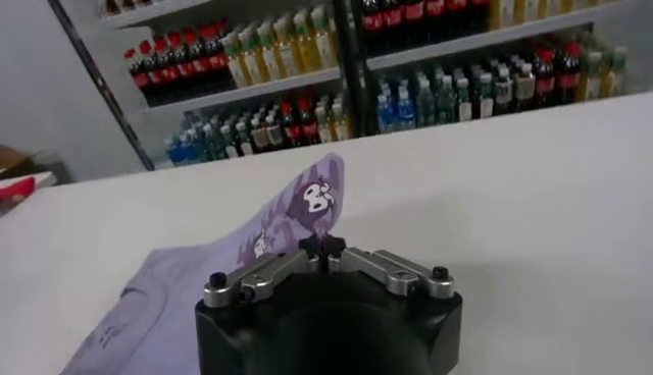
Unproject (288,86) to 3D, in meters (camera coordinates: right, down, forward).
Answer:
(-0.163, -0.407, 1.307)

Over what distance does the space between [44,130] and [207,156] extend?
5.518 ft

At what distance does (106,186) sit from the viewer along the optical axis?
64.5 centimetres

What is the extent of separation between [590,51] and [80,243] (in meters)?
1.553

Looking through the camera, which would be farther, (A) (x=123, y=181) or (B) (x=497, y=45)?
(B) (x=497, y=45)

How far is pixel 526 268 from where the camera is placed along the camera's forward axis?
28.2 centimetres

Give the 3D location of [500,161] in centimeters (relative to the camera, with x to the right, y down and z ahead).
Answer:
(20.9, -3.7, 41.3)

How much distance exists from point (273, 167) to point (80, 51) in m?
2.136

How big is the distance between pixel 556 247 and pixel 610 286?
48 millimetres

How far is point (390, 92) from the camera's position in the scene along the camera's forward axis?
1366 mm

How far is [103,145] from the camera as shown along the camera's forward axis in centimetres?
235.7

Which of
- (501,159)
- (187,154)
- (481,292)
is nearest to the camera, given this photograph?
(481,292)

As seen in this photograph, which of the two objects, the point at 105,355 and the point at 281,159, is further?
the point at 281,159

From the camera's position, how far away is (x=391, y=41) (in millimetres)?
1220

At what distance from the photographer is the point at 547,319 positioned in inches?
9.58

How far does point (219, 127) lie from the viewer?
1508 mm

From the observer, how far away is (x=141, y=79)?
1.388 meters

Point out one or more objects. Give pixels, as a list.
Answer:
- pinched fabric (301, 210)
